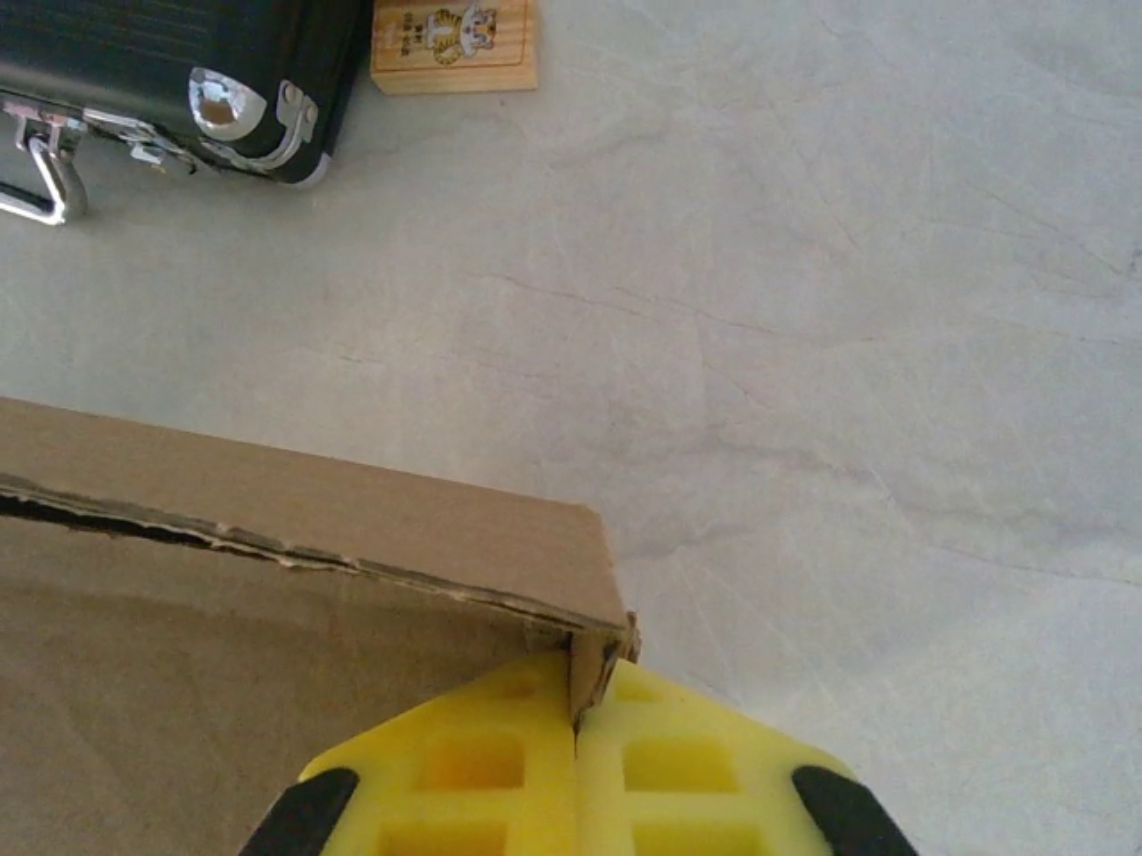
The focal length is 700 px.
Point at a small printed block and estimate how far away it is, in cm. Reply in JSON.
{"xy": [438, 45], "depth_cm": 24.7}
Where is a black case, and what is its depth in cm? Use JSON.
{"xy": [227, 84], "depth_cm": 20.5}
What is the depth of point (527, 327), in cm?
25.2
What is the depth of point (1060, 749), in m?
0.217
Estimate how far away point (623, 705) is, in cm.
7.5
